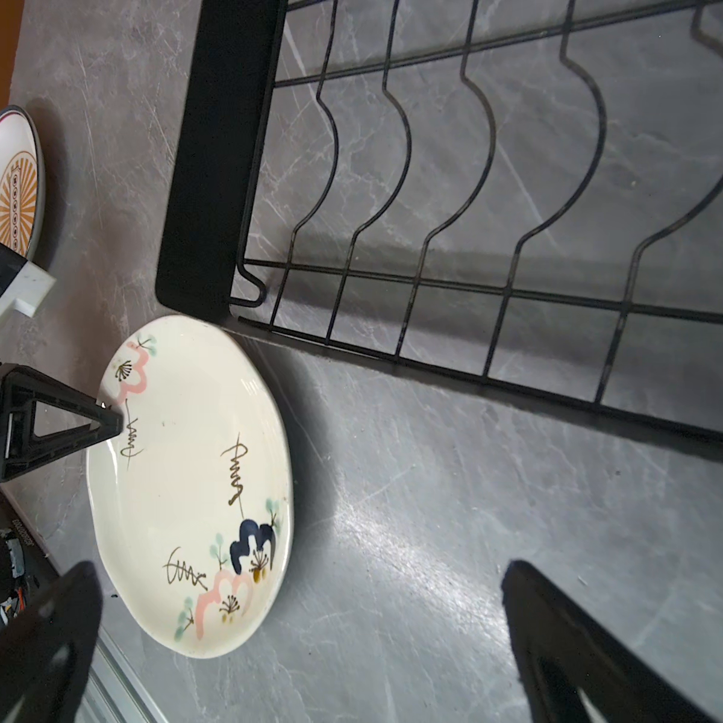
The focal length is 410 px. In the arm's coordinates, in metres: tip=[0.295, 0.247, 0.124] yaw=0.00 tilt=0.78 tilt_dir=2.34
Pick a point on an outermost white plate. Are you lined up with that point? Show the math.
Outermost white plate: pixel (188, 480)
Going straight down, the gripper lands at: (444, 487)
Offset right in the image ~ -0.174 m
Offset up in the image ~ -0.019 m
Image right, in the arm's axes = (cos(yaw), sin(yaw)) = (cos(0.00), sin(0.00)) = (1.000, 0.000)
Image up, in the arm's axes = (-sin(yaw), cos(yaw)) = (0.000, 1.000)
Move = offset right * image right + offset up * image up = -0.174 * (1.000, 0.000) + (-0.019) * (0.000, 1.000) = (-0.174, -0.019) m
Target = tip + move = (0.295, 0.247) + (-0.174, -0.019) = (0.121, 0.228) m
Length of the move = sqrt((-0.174)**2 + (-0.019)**2) = 0.175 m
Lined up (within 0.02 m)? 0.175 >= 0.02, so no
